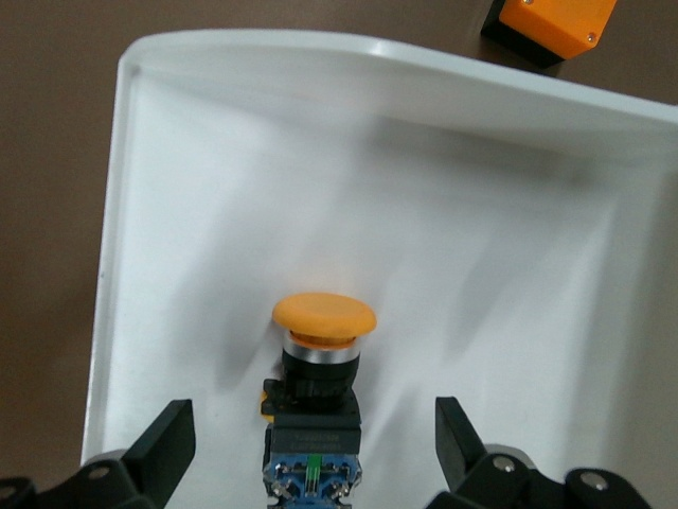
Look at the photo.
What depth does the camera see the button @ <318, 397> at?
=> 157 millimeters
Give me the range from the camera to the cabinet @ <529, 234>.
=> not found
